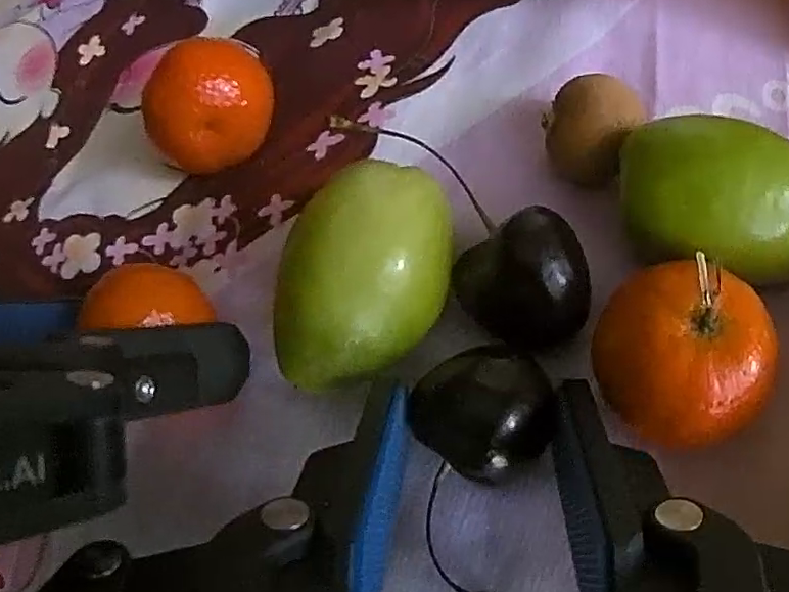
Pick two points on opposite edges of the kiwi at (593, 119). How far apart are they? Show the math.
Actual size ≈ 2.9 cm
Opposite edges: (562, 177), (616, 77)
Size in pixels = sqrt((616 - 562)^2 + (177 - 77)^2) = 114 px
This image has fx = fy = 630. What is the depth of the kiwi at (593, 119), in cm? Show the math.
Distance = focal length * actual size / size in pixels = 630 * 2.9 / 114 = 16.0 cm
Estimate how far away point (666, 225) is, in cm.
12.6
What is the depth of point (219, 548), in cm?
6.7
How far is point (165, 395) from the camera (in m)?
0.112
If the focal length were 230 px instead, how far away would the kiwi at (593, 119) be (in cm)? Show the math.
Distance = focal length * actual size / size in pixels = 230 * 2.9 / 114 = 5.9 cm
